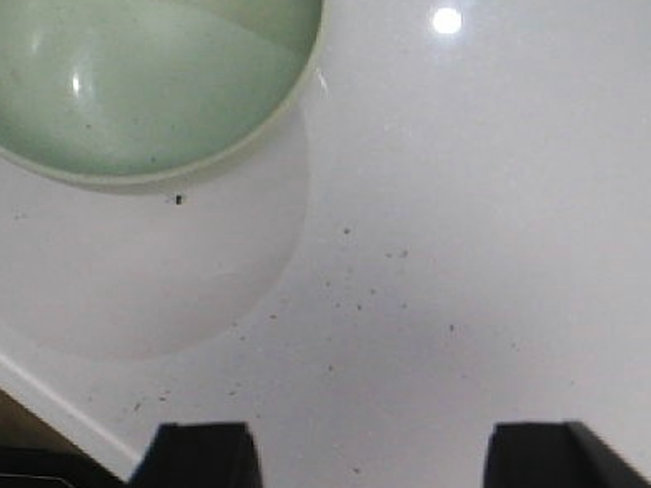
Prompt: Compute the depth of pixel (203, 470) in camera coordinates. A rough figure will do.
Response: Somewhere near 10 cm.

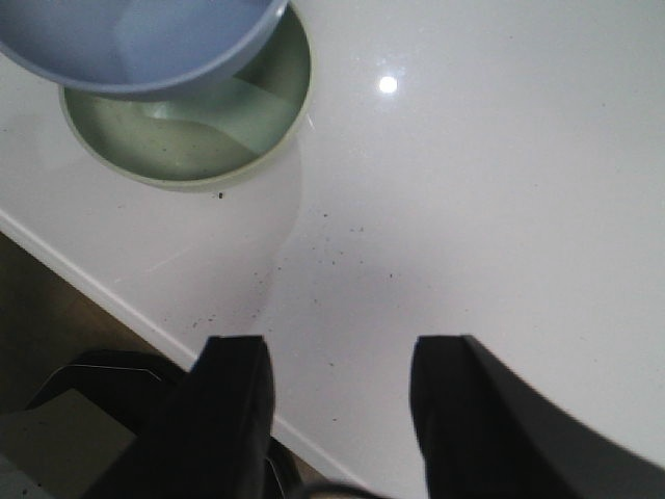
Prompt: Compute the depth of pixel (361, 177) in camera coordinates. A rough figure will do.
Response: Somewhere near 32 cm.

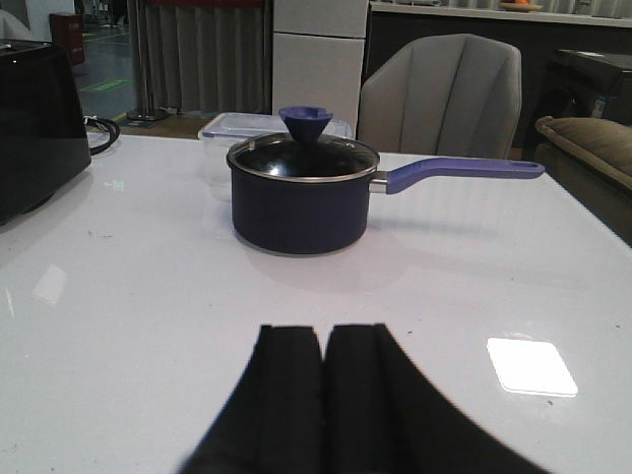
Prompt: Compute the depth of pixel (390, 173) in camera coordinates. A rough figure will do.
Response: Somewhere near 57 cm.

